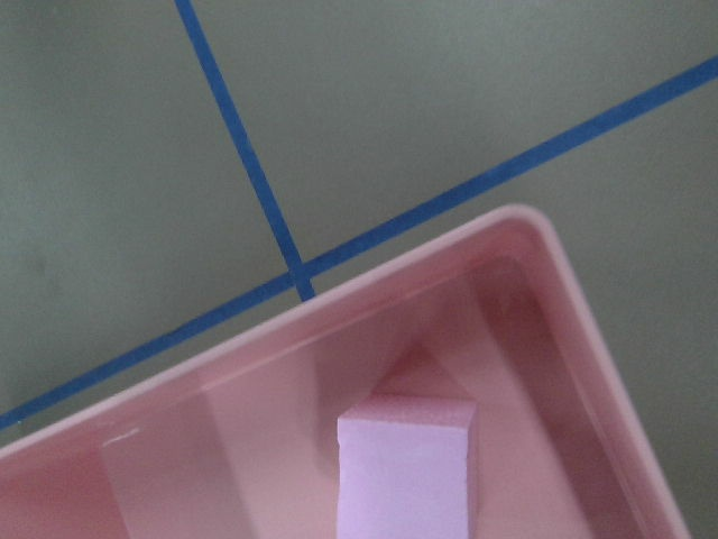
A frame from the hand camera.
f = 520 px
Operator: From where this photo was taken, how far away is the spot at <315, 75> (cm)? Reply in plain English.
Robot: The z-distance from the camera to the spot at <315, 75> is 33.6 centimeters.
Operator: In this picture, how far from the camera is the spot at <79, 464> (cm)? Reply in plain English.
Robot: Relative to the camera, the spot at <79, 464> sits at a depth of 35.3 centimeters.
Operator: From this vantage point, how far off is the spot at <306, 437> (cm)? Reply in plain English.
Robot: From the lens, the spot at <306, 437> is about 32.9 centimeters away.
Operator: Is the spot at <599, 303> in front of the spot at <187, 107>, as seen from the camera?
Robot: yes
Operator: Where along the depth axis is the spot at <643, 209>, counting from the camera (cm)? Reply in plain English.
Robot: The spot at <643, 209> has a depth from the camera of 28.3 centimeters.
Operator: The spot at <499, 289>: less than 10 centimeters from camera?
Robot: no
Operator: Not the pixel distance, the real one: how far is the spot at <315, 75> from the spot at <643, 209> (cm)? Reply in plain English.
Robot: The spot at <315, 75> and the spot at <643, 209> are 21.3 centimeters apart.
